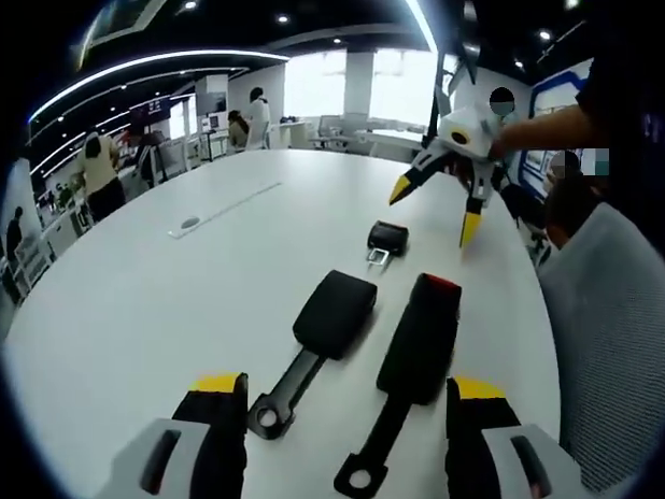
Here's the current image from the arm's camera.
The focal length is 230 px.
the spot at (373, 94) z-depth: 155 inches
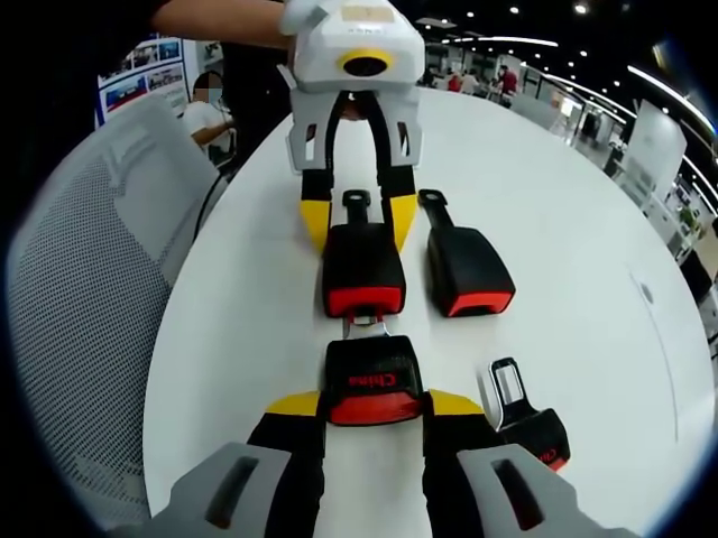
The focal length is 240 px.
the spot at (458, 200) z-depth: 10 inches
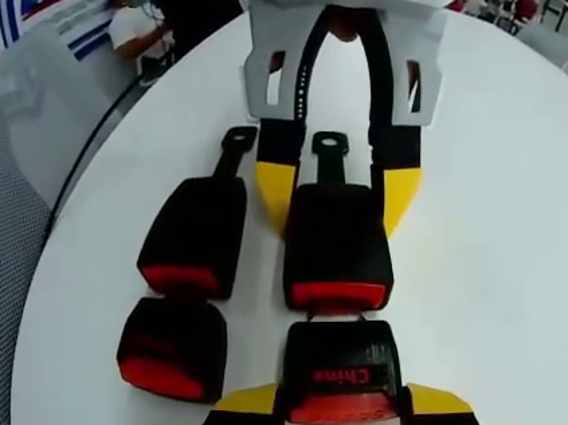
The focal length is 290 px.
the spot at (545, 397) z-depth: 3 inches
